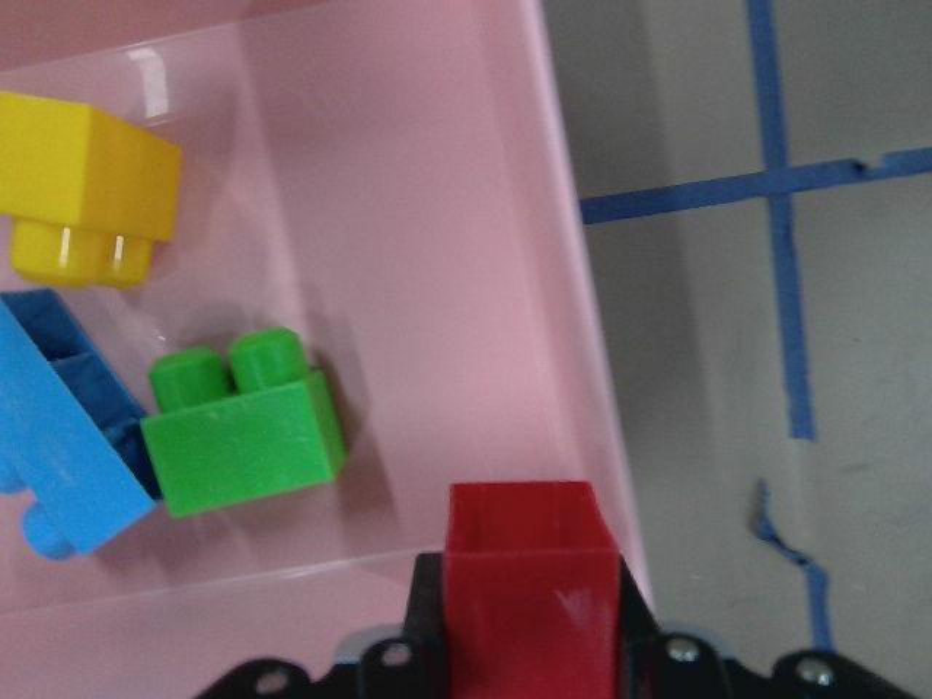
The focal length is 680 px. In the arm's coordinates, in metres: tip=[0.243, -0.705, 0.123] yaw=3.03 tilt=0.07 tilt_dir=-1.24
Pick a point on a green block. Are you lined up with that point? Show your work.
Green block: at (248, 433)
Spot straight below the gripper: (518, 593)
Gap right in the picture: about -0.095 m
Gap up in the picture: about 0.025 m
Picture right, in the arm's axes = (cos(yaw), sin(yaw)) = (cos(3.03), sin(3.03)) = (-0.994, 0.111)
Picture up, in the arm's axes = (-sin(yaw), cos(yaw)) = (-0.111, -0.994)
Move = gap right * picture right + gap up * picture up = -0.095 * (-0.994, 0.111) + 0.025 * (-0.111, -0.994) = (0.092, -0.035) m
Target = tip + move = (0.243, -0.705) + (0.092, -0.035) = (0.335, -0.740) m
Length of the move = sqrt(0.092^2 + (-0.035)^2) = 0.098 m
Lined up (within 0.02 m)? 0.098 >= 0.02, so no
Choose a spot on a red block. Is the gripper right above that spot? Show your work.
Red block: at (532, 574)
Spot straight below the gripper: (518, 593)
Gap right in the picture: about 0.002 m
Gap up in the picture: about 0.019 m
Picture right, in the arm's axes = (cos(yaw), sin(yaw)) = (cos(3.03), sin(3.03)) = (-0.994, 0.111)
Picture up, in the arm's axes = (-sin(yaw), cos(yaw)) = (-0.111, -0.994)
Move = gap right * picture right + gap up * picture up = 0.002 * (-0.994, 0.111) + 0.019 * (-0.111, -0.994) = (-0.004, -0.019) m
Target = tip + move = (0.243, -0.705) + (-0.004, -0.019) = (0.239, -0.724) m
Length of the move = sqrt((-0.004)^2 + (-0.019)^2) = 0.019 m
Lined up (within 0.02 m)? 0.019 < 0.02, so yes
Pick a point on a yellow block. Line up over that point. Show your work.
Yellow block: at (89, 181)
Spot straight below the gripper: (518, 593)
Gap right in the picture: about -0.134 m
Gap up in the picture: about 0.113 m
Picture right, in the arm's axes = (cos(yaw), sin(yaw)) = (cos(3.03), sin(3.03)) = (-0.994, 0.111)
Picture up, in the arm's axes = (-sin(yaw), cos(yaw)) = (-0.111, -0.994)
Move = gap right * picture right + gap up * picture up = -0.134 * (-0.994, 0.111) + 0.113 * (-0.111, -0.994) = (0.121, -0.127) m
Target = tip + move = (0.243, -0.705) + (0.121, -0.127) = (0.364, -0.832) m
Length of the move = sqrt(0.121^2 + (-0.127)^2) = 0.175 m
Lined up before the move (within 0.02 m)? 0.175 >= 0.02, so no
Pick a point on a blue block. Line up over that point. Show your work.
Blue block: at (66, 407)
Spot straight below the gripper: (518, 593)
Gap right in the picture: about -0.162 m
Gap up in the picture: about 0.036 m
Picture right, in the arm's axes = (cos(yaw), sin(yaw)) = (cos(3.03), sin(3.03)) = (-0.994, 0.111)
Picture up, in the arm's axes = (-sin(yaw), cos(yaw)) = (-0.111, -0.994)
Move = gap right * picture right + gap up * picture up = -0.162 * (-0.994, 0.111) + 0.036 * (-0.111, -0.994) = (0.157, -0.054) m
Target = tip + move = (0.243, -0.705) + (0.157, -0.054) = (0.400, -0.759) m
Length of the move = sqrt(0.157^2 + (-0.054)^2) = 0.166 m
Lined up before the move (within 0.02 m)? 0.166 >= 0.02, so no
